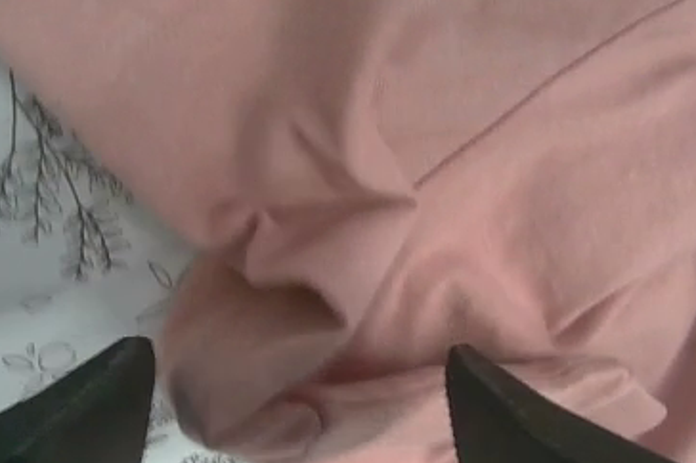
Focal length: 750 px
Operator: is it lined up with the pinched pink fabric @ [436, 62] within 23 millimeters or not
Robot: No
Operator: distance camera the pinched pink fabric
In mm, please. Answer in a sentence.
Robot: The pinched pink fabric lies at roughly 173 millimeters from the camera.
